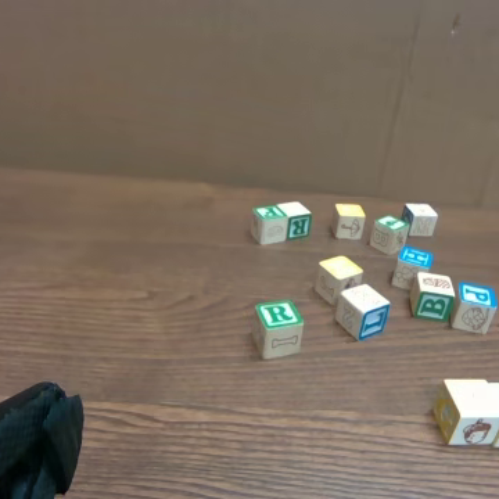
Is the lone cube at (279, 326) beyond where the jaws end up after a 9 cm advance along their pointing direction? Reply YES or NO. YES
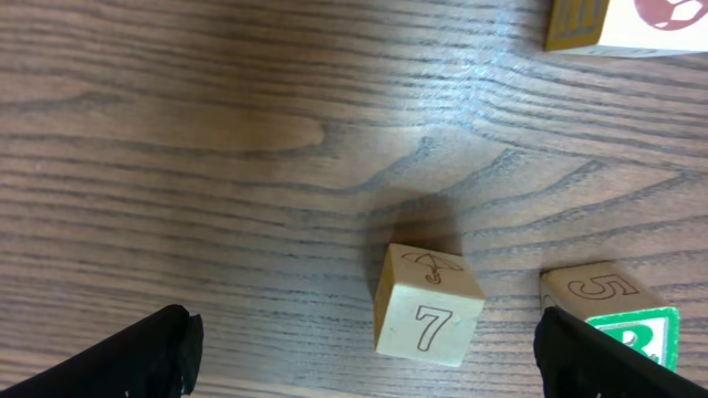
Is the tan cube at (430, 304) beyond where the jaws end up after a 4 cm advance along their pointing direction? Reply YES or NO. NO
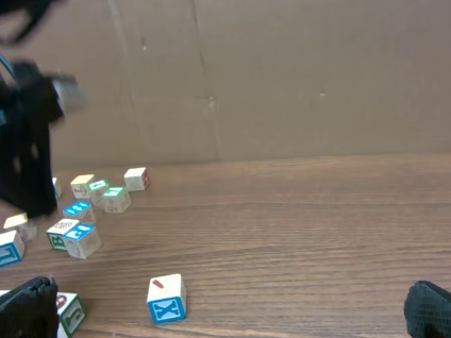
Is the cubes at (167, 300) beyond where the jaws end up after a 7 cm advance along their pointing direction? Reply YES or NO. YES
